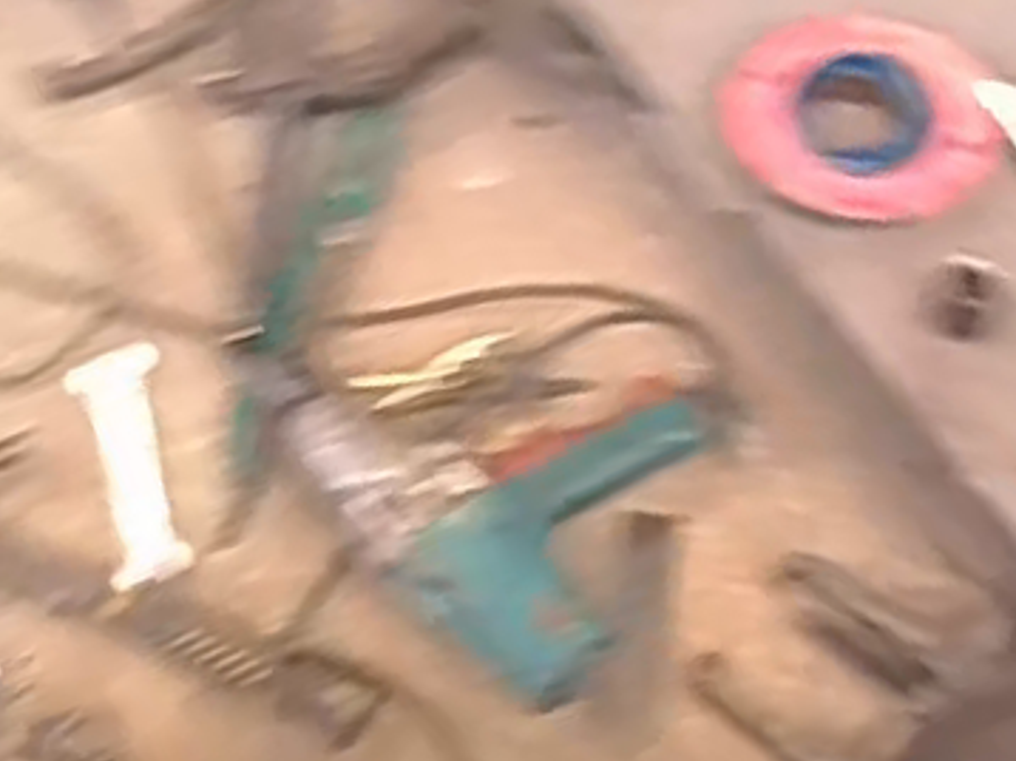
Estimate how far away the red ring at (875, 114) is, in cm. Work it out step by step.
Edge pixels: (717, 126), (1000, 126)
Physical span ≈ 17.0 cm
Span in the image = 1000 - 717 = 283 px
Focal length ≈ 1690 px
Depth = focal length * physical span / span in the image = 1690 * 17.0 / 283 = 101.5 cm
